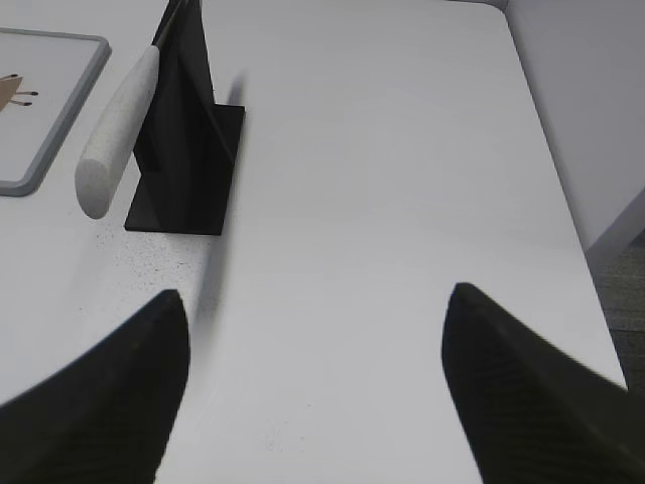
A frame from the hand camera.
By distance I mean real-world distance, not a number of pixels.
### What distance separates point (240, 334) from point (236, 280)?
45 millimetres.

### I want the one farther from the camera, point (126, 161) or point (240, 334).
Point (240, 334).

### Is point (290, 104) less than 900 millimetres from the camera?
Yes.

### How far from the camera would you say point (236, 280) is?
389 millimetres.

